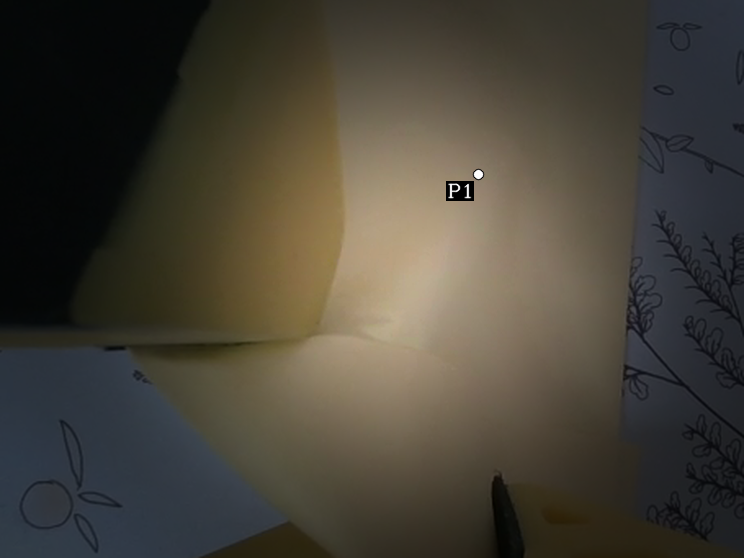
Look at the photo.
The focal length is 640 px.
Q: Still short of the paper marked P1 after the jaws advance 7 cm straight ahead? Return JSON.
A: {"result": false}
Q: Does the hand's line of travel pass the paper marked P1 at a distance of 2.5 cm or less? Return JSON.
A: {"result": false}
